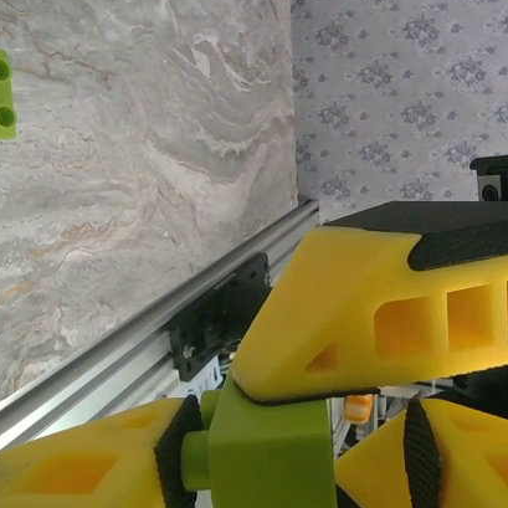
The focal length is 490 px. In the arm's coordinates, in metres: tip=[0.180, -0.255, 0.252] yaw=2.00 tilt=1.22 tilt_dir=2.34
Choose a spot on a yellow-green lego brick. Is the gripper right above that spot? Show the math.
Yellow-green lego brick: pixel (267, 471)
Going straight down, the gripper lands: left of the picture
Error right in the picture ≈ -0.024 m (measured in the arm's xy plane; from this camera angle, the point appears right of the landing spot)
Error up in the picture ≈ 0.005 m
Picture right, in the arm's axes = (cos(yaw), sin(yaw)) = (cos(2.00), sin(2.00)) = (-0.416, 0.909)
Picture up, in the arm's axes = (-sin(yaw), cos(yaw)) = (-0.909, -0.416)
Move = error right × picture right + error up × picture up = -0.024 × (-0.416, 0.909) + 0.005 × (-0.909, -0.416) = (0.005, -0.024) m
New position = tip + move = (0.180, -0.255) + (0.005, -0.024) = (0.185, -0.279) m
Distance to move = √(0.005² + (-0.024)²) = 0.025 m
Lined up (within 0.02 m)? 0.025 ≥ 0.02, so no
